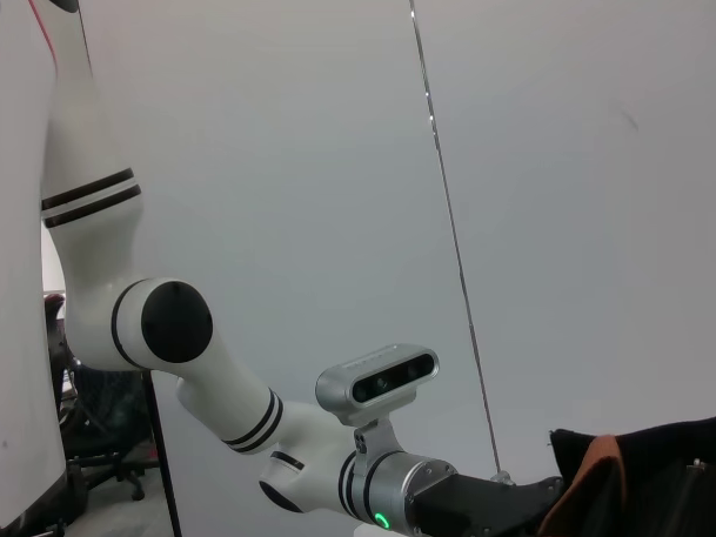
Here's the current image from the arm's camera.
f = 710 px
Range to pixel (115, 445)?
around 374cm

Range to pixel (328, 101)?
around 86cm

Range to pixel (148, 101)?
around 85cm

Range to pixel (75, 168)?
around 48cm

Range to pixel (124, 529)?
around 307cm

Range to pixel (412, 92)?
around 86cm

